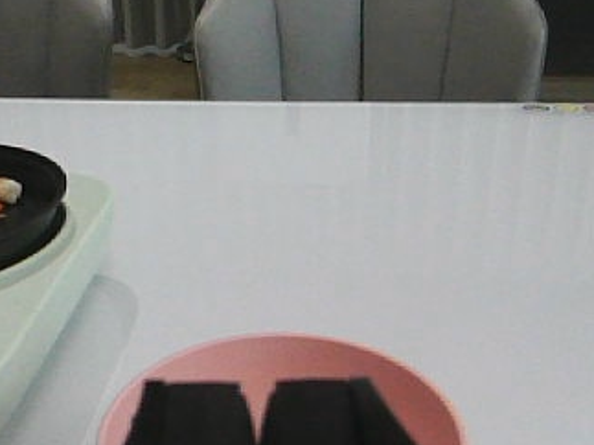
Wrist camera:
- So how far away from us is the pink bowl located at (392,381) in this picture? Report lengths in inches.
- 14.8 inches
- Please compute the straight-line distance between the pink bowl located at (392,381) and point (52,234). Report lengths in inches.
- 8.4 inches
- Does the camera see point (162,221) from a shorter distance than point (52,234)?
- no
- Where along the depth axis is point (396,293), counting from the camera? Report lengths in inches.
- 22.4 inches
